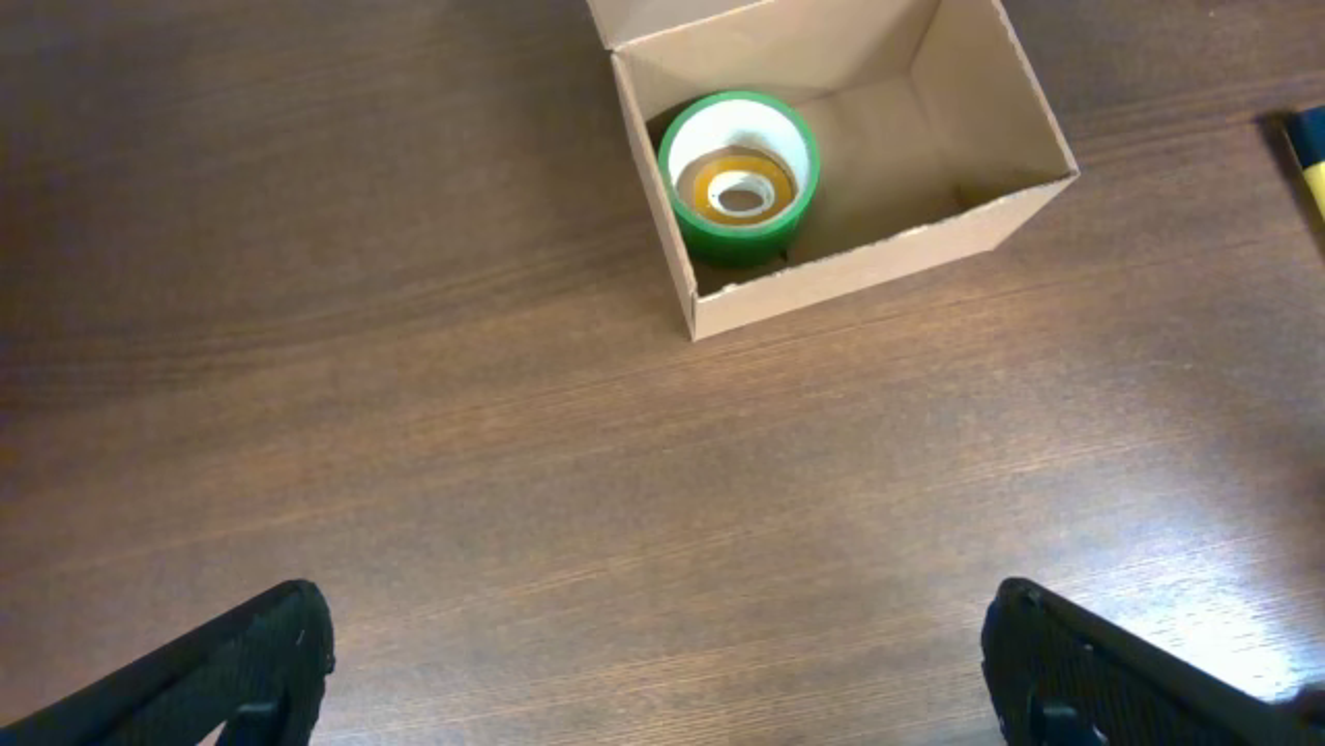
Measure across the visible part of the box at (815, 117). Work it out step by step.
Real span ~ 19.7 cm
Edges: (640, 171), (1022, 54)
Span in pixels = sqrt((1022 - 640)**2 + (171 - 54)**2) = 400 px
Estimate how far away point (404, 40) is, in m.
0.466
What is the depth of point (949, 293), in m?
0.408
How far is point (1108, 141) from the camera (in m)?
0.418
